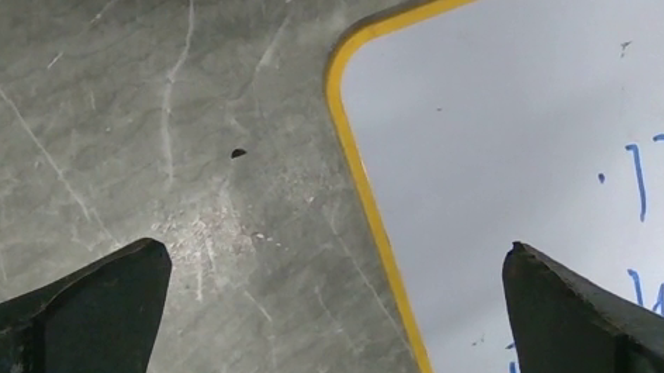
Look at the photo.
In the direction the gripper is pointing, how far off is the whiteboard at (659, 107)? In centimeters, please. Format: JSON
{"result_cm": 13.4}
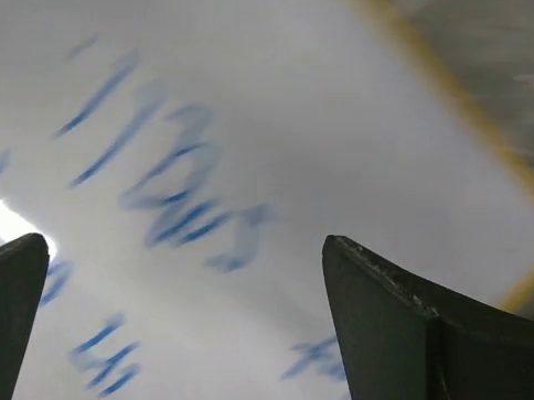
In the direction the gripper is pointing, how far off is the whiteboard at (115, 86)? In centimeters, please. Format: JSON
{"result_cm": 9.4}
